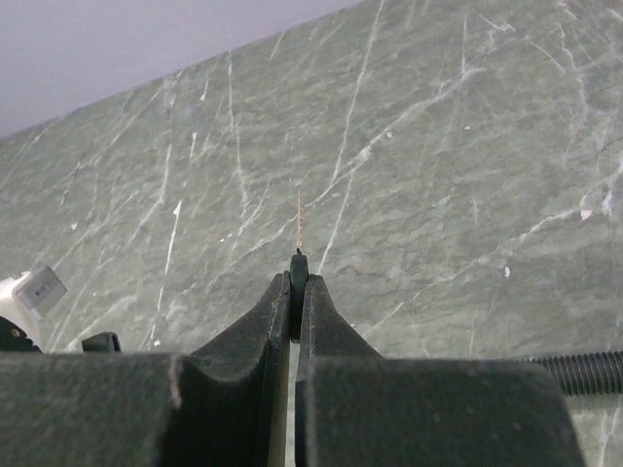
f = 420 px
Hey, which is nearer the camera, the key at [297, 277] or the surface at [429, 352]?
the key at [297, 277]
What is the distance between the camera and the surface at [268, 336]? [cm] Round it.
9 centimeters
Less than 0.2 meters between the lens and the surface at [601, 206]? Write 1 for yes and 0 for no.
0
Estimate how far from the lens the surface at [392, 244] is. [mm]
372 millimeters
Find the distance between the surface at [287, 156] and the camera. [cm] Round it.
48 centimeters
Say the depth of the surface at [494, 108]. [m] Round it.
0.40 meters
